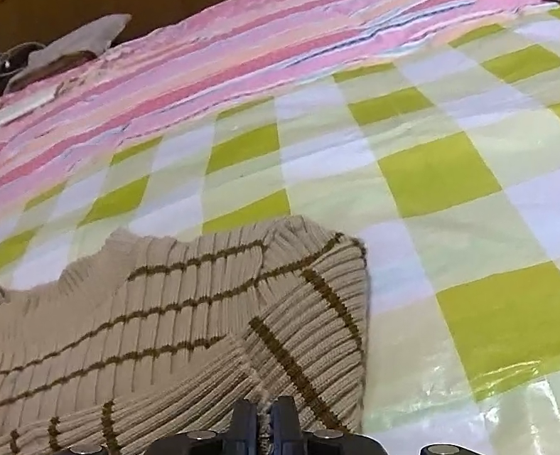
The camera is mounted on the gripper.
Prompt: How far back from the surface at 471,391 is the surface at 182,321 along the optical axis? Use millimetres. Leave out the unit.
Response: 74

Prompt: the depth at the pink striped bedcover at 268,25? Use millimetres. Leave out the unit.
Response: 739

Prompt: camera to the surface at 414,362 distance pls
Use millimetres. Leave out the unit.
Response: 195

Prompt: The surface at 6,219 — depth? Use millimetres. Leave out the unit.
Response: 517

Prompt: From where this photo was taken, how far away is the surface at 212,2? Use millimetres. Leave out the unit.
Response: 2050

